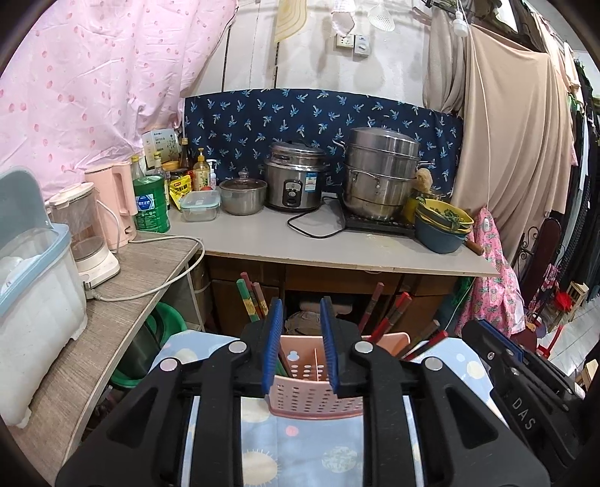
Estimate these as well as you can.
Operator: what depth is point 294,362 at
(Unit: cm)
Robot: Around 29.3 cm.
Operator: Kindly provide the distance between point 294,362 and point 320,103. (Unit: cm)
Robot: Just about 103.9 cm.
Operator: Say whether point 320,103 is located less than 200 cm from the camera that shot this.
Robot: Yes.
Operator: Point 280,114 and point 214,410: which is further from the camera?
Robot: It would be point 280,114.
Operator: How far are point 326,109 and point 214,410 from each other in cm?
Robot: They're about 112.3 cm apart.
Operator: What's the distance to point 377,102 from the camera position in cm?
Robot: Close to 90.4 cm.
